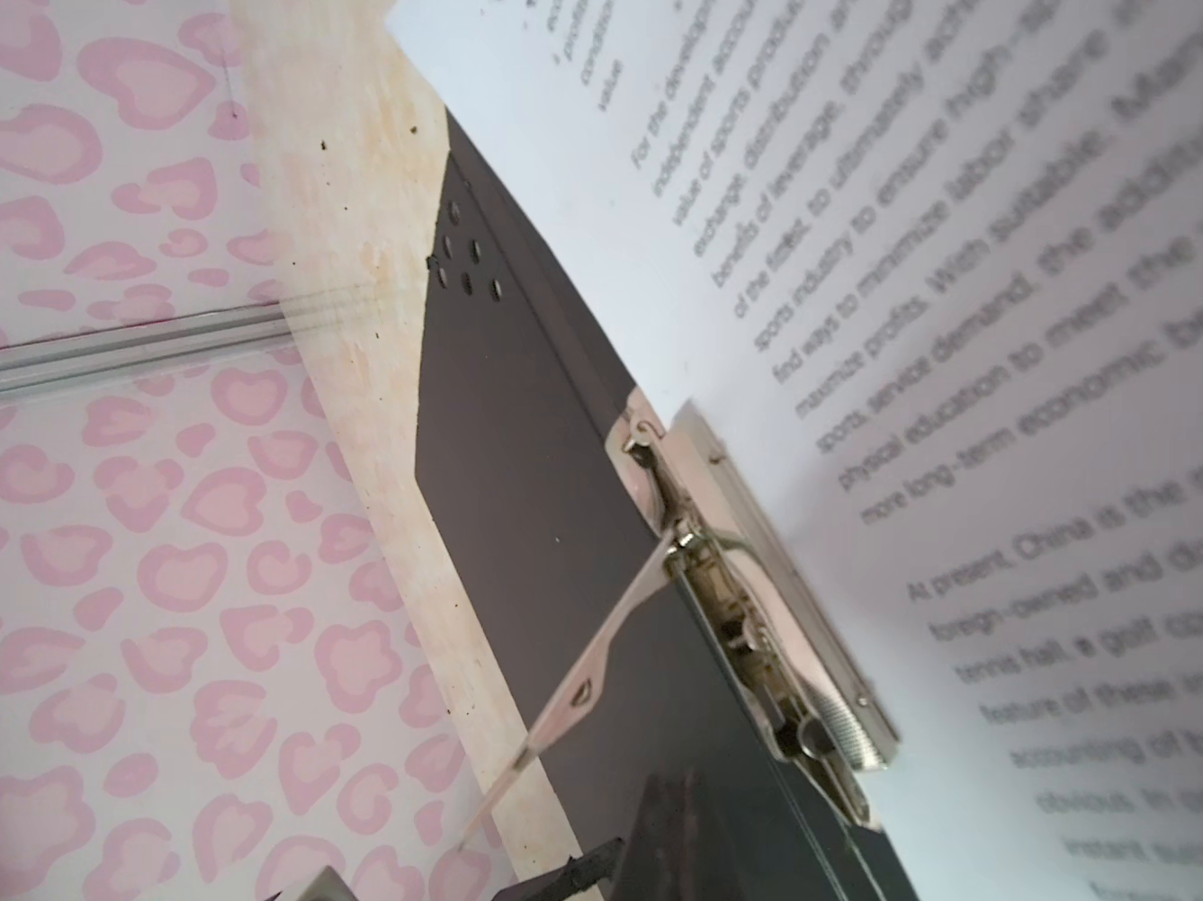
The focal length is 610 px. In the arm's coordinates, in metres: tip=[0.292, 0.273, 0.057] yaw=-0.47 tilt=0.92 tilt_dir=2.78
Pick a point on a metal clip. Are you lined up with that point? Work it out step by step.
Metal clip: pixel (749, 612)
Where the gripper would land if it went straight down: (815, 690)
Offset right in the image: about -0.018 m
Offset up in the image: about 0.004 m
Image right, in the arm's axes = (cos(yaw), sin(yaw)) = (cos(-0.47), sin(-0.47)) = (0.892, -0.453)
Image up, in the arm's axes = (-sin(yaw), cos(yaw)) = (0.453, 0.892)
Move = offset right * image right + offset up * image up = -0.018 * (0.892, -0.453) + 0.004 * (0.453, 0.892) = (-0.014, 0.012) m
Goal = tip + move = (0.292, 0.273) + (-0.014, 0.012) = (0.278, 0.285) m
Distance to move = sqrt((-0.014)^2 + 0.012^2) = 0.018 m
Lined up (within 0.02 m)? 0.018 < 0.02, so yes
